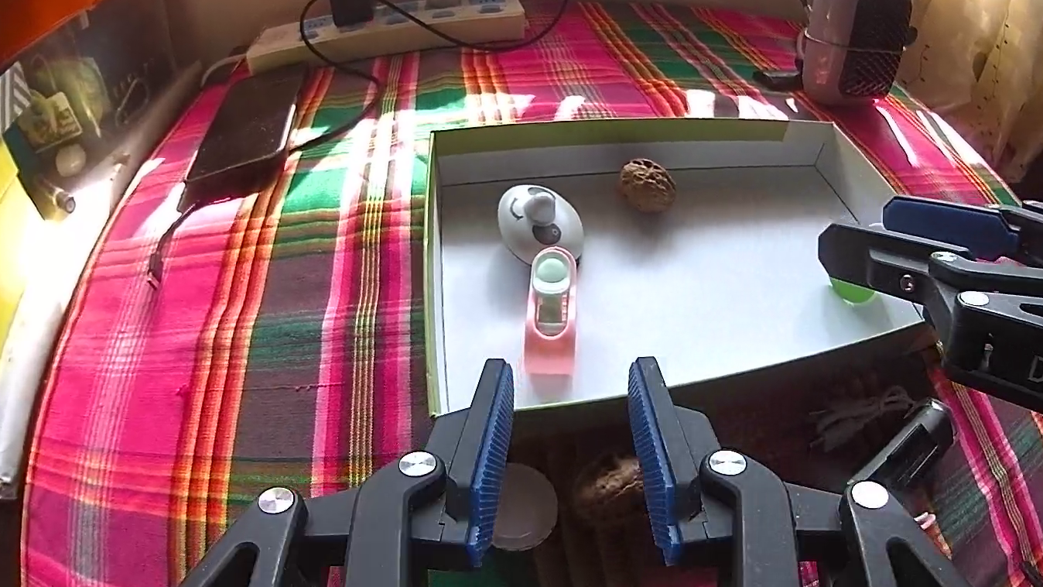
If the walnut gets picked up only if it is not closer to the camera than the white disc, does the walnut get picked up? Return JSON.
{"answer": "yes"}

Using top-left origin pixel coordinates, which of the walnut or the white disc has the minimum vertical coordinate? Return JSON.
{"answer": "the walnut"}

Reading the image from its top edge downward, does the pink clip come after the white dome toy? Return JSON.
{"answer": "yes"}

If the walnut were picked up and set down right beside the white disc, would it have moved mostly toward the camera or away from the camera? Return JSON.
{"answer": "toward the camera"}

